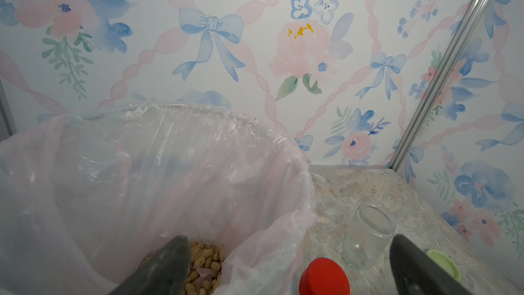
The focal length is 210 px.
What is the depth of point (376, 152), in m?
0.880
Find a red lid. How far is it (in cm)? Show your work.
Location: (324, 290)
Endpoints: (299, 283), (349, 283)
Apparent size = 349 - 299 = 50 px
Physical size ≈ 7.1 cm
Distance = focal length · physical size / apparent size = 210 · 7.1 / 50 = 29.8 cm
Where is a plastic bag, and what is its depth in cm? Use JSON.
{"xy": [133, 177], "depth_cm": 27.2}
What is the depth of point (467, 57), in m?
0.718
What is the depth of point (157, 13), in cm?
46.0
